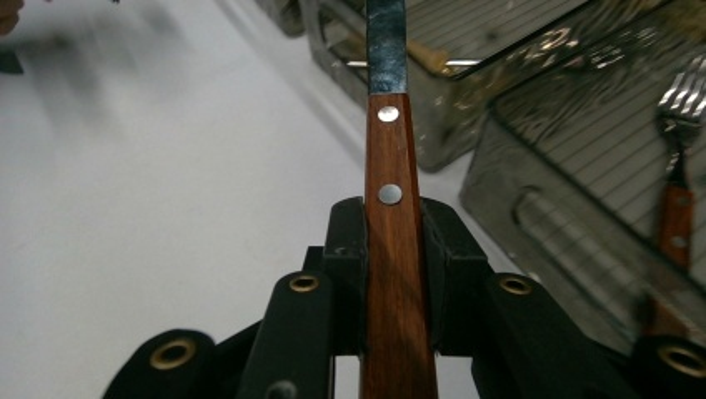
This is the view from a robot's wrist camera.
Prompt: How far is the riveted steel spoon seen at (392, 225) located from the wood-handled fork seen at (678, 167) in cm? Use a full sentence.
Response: Measured in 3D, the distance from the riveted steel spoon seen at (392, 225) to the wood-handled fork seen at (678, 167) is 22.1 cm.

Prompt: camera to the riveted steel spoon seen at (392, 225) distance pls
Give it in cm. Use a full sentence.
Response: The distance between the lens and the riveted steel spoon seen at (392, 225) is 8.9 cm.

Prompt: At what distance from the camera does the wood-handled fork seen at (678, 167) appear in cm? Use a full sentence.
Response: The wood-handled fork seen at (678, 167) lies at roughly 21.1 cm from the camera.

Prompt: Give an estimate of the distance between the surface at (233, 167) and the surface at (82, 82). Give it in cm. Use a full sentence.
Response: The vector from the surface at (233, 167) to the surface at (82, 82) has a length of 17.9 cm.

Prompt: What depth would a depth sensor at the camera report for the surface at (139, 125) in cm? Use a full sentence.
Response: The range from the camera to the surface at (139, 125) is 27.2 cm.

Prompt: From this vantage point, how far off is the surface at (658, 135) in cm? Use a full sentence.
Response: In this image, the depth of the surface at (658, 135) is roughly 22.7 cm.

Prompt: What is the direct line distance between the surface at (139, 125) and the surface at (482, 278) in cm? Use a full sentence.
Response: The distance separating the surface at (139, 125) and the surface at (482, 278) is roughly 28.4 cm.

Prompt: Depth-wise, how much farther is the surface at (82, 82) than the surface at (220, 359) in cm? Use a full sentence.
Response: The surface at (82, 82) sits deeper in the scene than the surface at (220, 359), by 24.4 cm.

